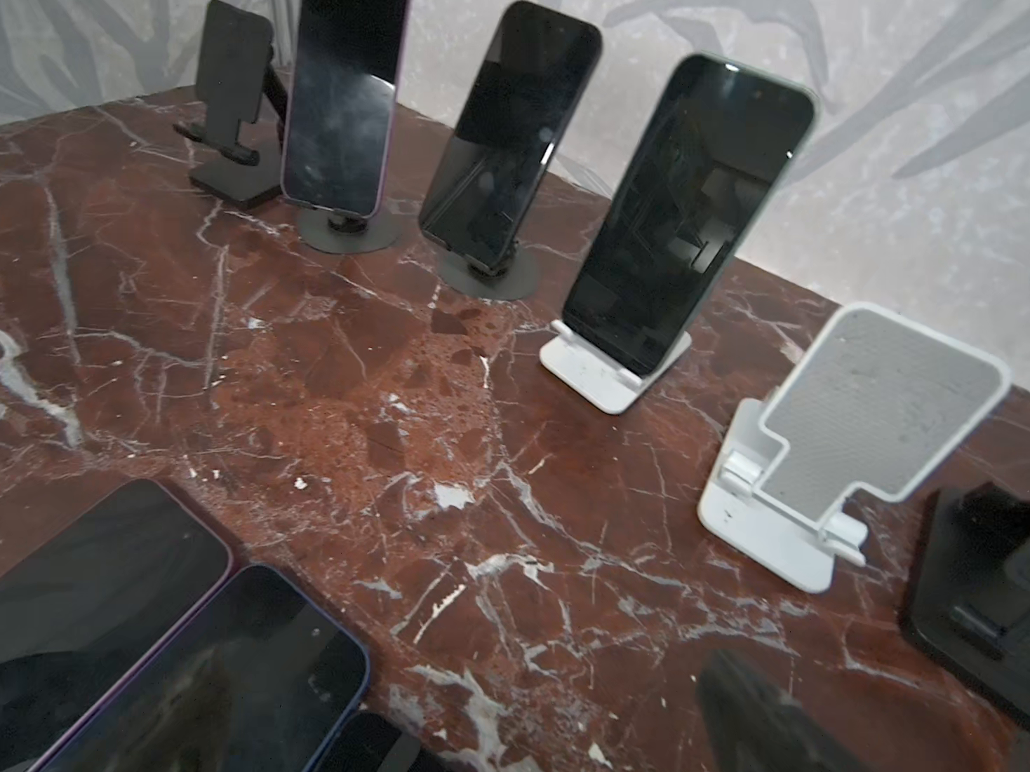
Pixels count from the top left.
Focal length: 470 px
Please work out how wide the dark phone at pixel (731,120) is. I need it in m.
0.068

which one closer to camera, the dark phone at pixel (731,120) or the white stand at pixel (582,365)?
dark phone

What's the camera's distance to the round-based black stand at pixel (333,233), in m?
0.387

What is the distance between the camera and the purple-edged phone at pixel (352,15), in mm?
309

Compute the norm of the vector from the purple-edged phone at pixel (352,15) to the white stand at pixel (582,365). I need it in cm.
26.1

